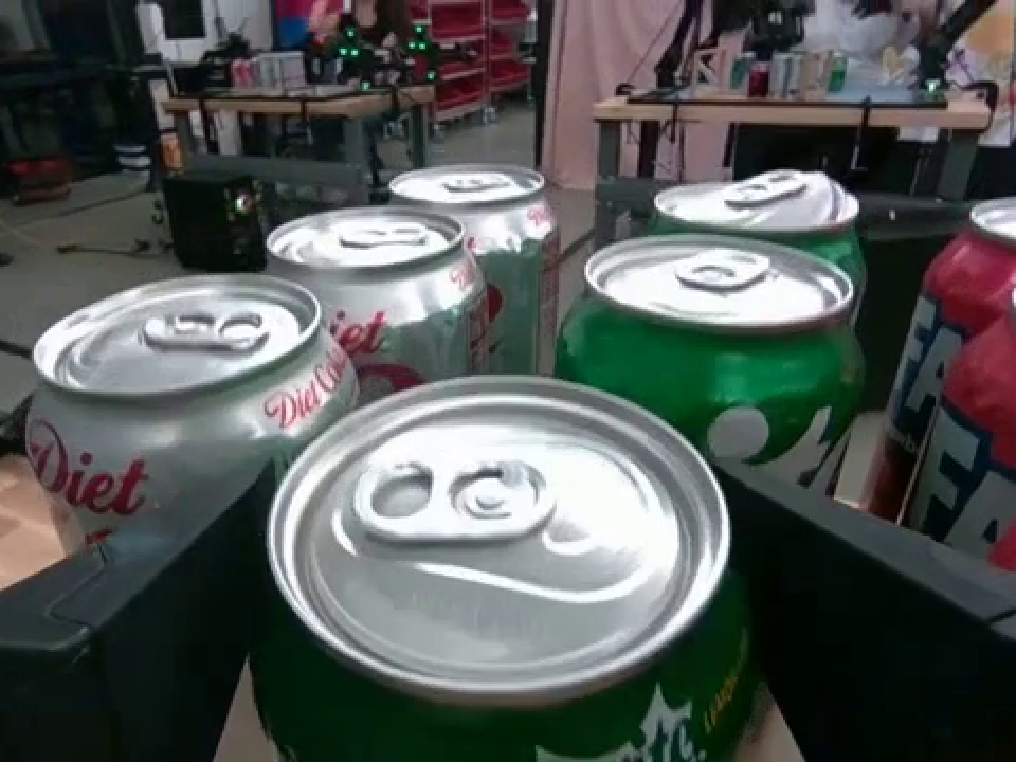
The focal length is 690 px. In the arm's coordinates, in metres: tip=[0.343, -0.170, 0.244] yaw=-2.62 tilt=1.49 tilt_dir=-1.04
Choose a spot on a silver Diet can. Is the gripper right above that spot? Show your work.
Silver Diet can: at (170, 413)
Going straight down, the gripper lands at: (506, 493)
Error right in the image: about -0.053 m
Error up in the image: about 0.008 m
Image right, in the arm's axes = (cos(yaw), sin(yaw)) = (cos(-2.62), sin(-2.62)) = (-0.867, -0.498)
Image up, in the arm's axes = (-sin(yaw), cos(yaw)) = (0.498, -0.867)
Move = error right * image right + error up * image up = -0.053 * (-0.867, -0.498) + 0.008 * (0.498, -0.867) = (0.050, 0.019) m
Target = tip + move = (0.343, -0.170) + (0.050, 0.019) = (0.393, -0.151) m
Distance to move = sqrt(0.050^2 + 0.019^2) = 0.053 m
Lined up (within 0.02 m)? 0.053 >= 0.02, so no
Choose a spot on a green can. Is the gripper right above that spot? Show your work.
Green can: at (496, 555)
Going straight down, the gripper lands at: (506, 493)
Error right in the image: about -0.003 m
Error up in the image: about -0.028 m
Image right, in the arm's axes = (cos(yaw), sin(yaw)) = (cos(-2.62), sin(-2.62)) = (-0.867, -0.498)
Image up, in the arm's axes = (-sin(yaw), cos(yaw)) = (0.498, -0.867)
Move = error right * image right + error up * image up = -0.003 * (-0.867, -0.498) + (-0.028) * (0.498, -0.867) = (-0.011, 0.026) m
Target = tip + move = (0.343, -0.170) + (-0.011, 0.026) = (0.332, -0.144) m
Distance to move = sqrt((-0.011)^2 + 0.026^2) = 0.028 m
Lined up (within 0.02 m)? 0.028 >= 0.02, so no
